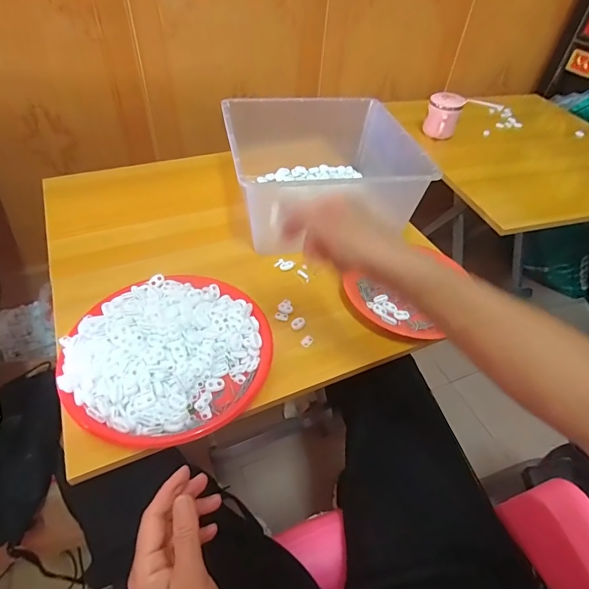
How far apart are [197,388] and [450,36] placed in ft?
3.658

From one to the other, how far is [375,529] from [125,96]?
934mm

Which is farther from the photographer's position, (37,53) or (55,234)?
(37,53)

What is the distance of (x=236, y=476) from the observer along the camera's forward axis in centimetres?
87.9

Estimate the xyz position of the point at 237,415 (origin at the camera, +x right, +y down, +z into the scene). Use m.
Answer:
(-0.065, 0.136, 0.446)

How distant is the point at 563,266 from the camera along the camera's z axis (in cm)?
123.7

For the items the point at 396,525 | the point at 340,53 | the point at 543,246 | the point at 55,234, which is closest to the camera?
the point at 396,525

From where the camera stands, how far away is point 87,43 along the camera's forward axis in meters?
0.767

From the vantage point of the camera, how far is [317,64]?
0.982m

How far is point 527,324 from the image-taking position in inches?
12.07

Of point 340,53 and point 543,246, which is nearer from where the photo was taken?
point 340,53

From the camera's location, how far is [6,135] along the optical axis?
82.4 cm

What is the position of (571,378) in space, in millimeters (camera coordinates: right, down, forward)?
(210, 64, 300)

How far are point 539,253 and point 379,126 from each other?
2.893 feet

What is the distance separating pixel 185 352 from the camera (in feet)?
1.539

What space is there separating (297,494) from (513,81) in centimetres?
132.5

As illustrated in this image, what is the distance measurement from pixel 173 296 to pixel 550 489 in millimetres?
483

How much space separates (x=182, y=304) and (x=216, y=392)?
123mm

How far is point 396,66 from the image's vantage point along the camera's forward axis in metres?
1.066

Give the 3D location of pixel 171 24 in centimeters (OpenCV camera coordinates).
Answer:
(-25.0, -55.0, 80.3)

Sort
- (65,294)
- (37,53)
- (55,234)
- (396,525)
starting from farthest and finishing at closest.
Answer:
(37,53) → (55,234) → (65,294) → (396,525)

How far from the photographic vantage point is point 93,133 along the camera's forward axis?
2.904 ft

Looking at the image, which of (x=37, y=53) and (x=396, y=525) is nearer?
(x=396, y=525)
